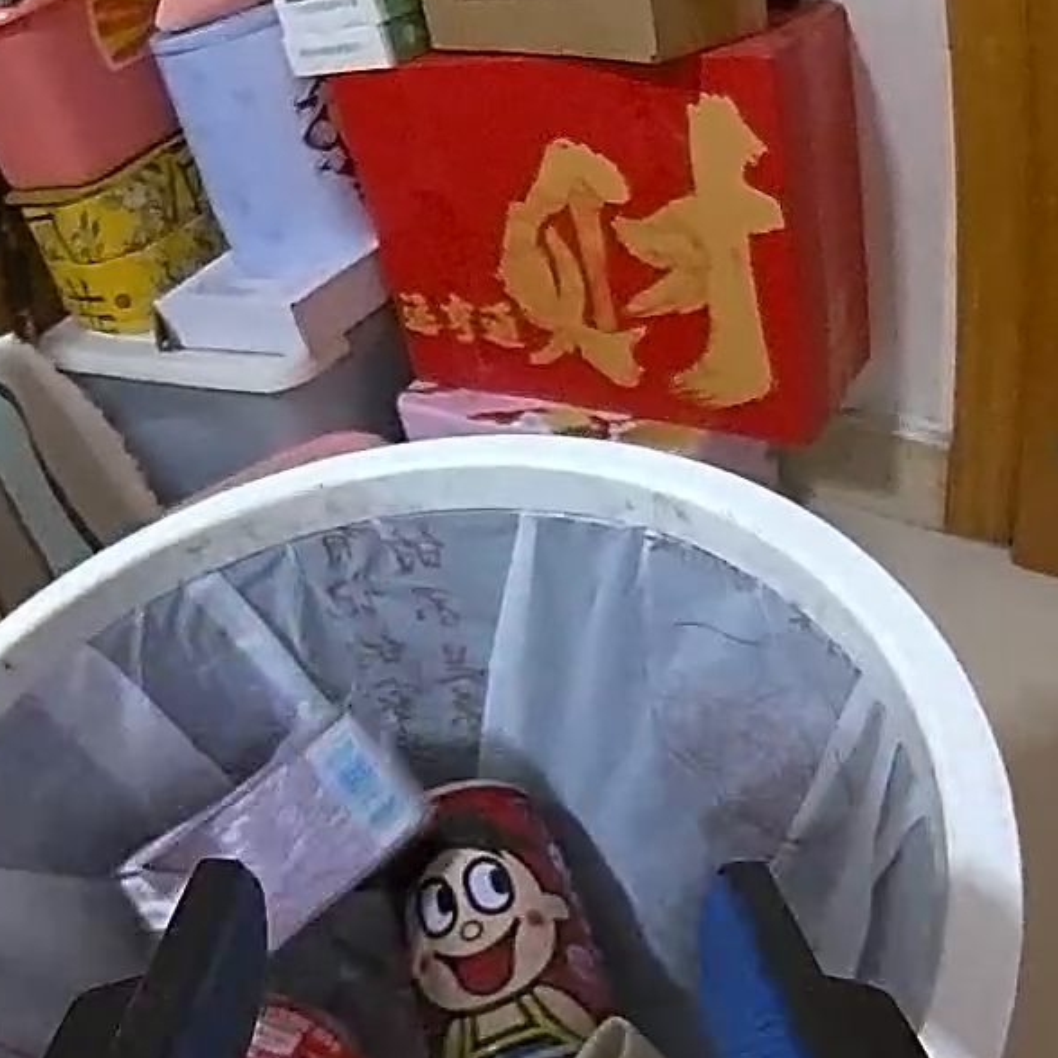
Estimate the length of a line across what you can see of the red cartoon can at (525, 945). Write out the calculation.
Real size ≈ 4.6 cm
Edge pixels: (413, 976), (588, 928)
Size in the image = √((588 - 413)² + (976 - 928)²) = 181 px
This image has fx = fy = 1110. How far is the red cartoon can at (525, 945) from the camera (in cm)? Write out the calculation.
Depth = focal length · real size / size in the image = 1110 · 4.6 / 181 = 28.2 cm
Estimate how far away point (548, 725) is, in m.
0.298
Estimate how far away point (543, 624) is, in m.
0.280
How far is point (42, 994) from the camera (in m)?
0.248
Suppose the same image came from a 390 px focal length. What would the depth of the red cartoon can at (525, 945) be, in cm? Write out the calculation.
Depth = focal length · real size / size in the image = 390 · 4.6 / 181 = 9.9 cm
